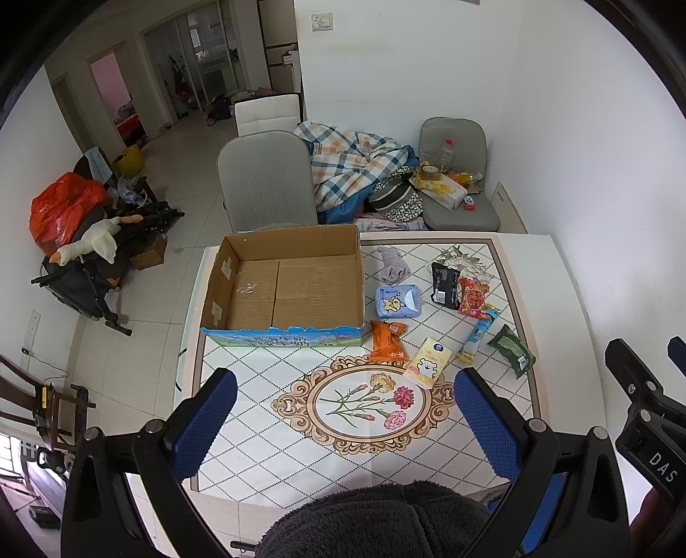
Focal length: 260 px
Question: Suppose someone pokes the cardboard box at (151, 256) so it slides left in the picture; does it go toward the centre or away from the centre of the frame?
Answer: Away from the centre

Question: The cardboard box at (151, 256) should sit in the middle of the final image. Trimming is not allowed, only adding canvas: which side, left or right?
Answer: Left

